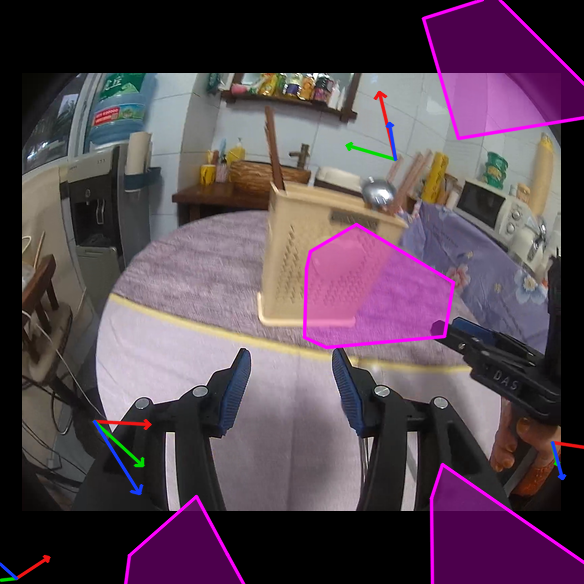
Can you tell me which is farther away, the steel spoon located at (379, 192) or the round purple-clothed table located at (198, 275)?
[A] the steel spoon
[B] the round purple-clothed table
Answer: B
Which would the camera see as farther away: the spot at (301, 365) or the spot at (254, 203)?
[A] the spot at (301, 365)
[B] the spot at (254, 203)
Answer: B
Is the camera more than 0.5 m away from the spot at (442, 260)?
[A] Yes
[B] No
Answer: A
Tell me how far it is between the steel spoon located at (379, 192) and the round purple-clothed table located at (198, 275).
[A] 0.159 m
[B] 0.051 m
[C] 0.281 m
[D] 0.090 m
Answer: C
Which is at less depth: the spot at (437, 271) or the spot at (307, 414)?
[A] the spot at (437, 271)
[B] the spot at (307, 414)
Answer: B
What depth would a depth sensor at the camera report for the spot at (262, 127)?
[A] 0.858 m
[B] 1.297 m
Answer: A
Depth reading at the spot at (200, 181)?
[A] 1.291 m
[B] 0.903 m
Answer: B
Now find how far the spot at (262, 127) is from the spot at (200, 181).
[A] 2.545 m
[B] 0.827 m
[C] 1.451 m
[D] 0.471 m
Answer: D
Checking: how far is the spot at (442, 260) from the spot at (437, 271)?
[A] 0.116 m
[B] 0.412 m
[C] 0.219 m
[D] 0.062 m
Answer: D
